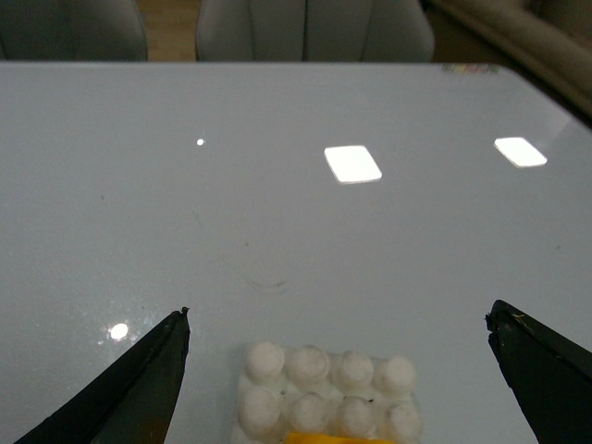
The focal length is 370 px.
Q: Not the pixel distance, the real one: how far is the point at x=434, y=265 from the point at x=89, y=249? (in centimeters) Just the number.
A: 33.2
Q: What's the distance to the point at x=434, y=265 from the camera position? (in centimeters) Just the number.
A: 37.6
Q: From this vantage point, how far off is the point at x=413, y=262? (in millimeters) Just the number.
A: 377
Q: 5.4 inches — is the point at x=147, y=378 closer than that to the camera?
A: Yes.
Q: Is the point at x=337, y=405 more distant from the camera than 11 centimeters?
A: Yes.
